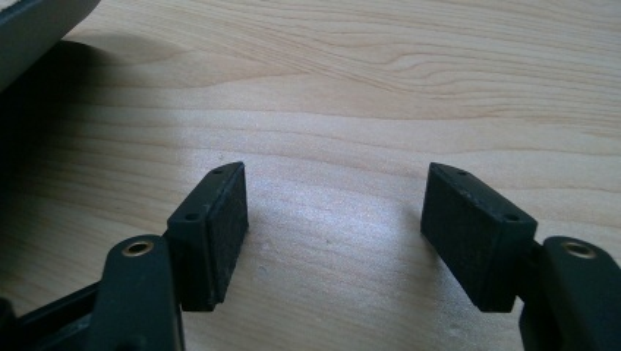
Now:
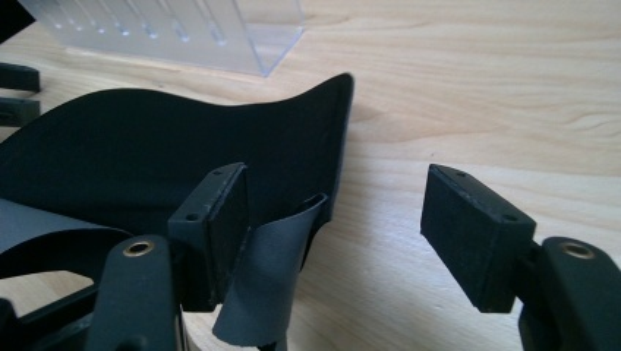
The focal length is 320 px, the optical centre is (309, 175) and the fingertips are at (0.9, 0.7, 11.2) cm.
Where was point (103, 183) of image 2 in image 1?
out of view
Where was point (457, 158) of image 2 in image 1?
[268, 105]
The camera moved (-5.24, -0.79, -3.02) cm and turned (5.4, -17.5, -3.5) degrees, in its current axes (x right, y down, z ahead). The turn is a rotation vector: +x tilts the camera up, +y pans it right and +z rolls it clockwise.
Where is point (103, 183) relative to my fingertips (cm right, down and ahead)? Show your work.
Same point in image 1: out of view, so can't triangulate
Estimated depth ≈ 19.9 cm
Right of the camera ≈ -13.0 cm
Down from the camera ≈ 0.5 cm
From the fingertips = (right, down, depth) - fingertips = (-13.0, 0.5, 19.9) - (0.9, 0.7, 11.2) = (-13.9, -0.2, 8.7) cm
Between the fingers? no
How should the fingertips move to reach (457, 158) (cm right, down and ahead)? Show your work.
Same point in image 1: (268, 105)
Lens distortion: small
Without the rotation = (268, 105) rotated by (-5.4, 17.5, 3.5) degrees = (370, 136)
Disparity in x = 370 - 457 = -87 px
Pixels from centre = 370 - 309 = 61 px
Depth = (focal length · move right - pixels from centre · move ahead) / disparity = (320 · (-5.24) - 61 · (-3.02)) / (-87) = (-1676.8 - (-184.22)) / (-87) = -1492.58 / (-87) = 17.2 cm
Right of the camera = (x - centre x) · depth / focal length = (457 - 309) · 17.2 / 320 = 8.0 cm
Down from the camera = (y - centre y) · depth / focal length = (158 - 175) · 17.2 / 320 = -0.9 cm
From the fingertips = (right, down, depth) - fingertips = (8.0, -0.9, 17.2) - (0.9, 0.7, 11.2) = (7.1, -1.6, 6.0) cm
Between the fingers? no
